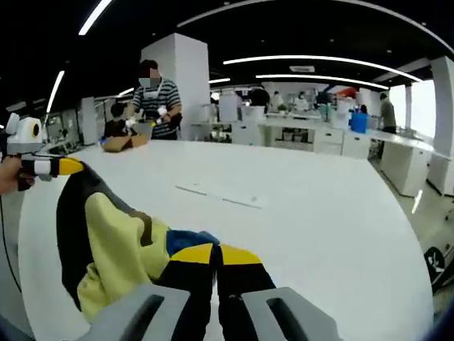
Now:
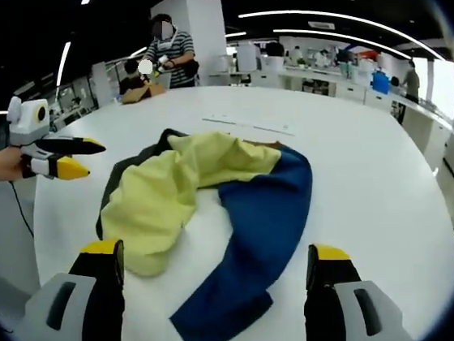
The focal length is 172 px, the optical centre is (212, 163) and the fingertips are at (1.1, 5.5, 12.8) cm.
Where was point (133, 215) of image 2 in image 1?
[107, 297]
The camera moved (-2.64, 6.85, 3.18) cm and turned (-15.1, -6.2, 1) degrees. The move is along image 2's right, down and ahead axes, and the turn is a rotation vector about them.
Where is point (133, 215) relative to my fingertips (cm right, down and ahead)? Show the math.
Same point in image 1: (107, 297)
Lens distortion: too large to triangulate
Depth by eye ~ 16.8 cm
Right of the camera ~ -8.6 cm
Down from the camera ~ 5.7 cm
Offset = (right, down, depth) - fingertips = (-8.6, 5.7, 16.8) - (1.1, 5.5, 12.8) = (-9.7, 0.2, 4.0) cm
Would the fingertips close on that exact spot? no
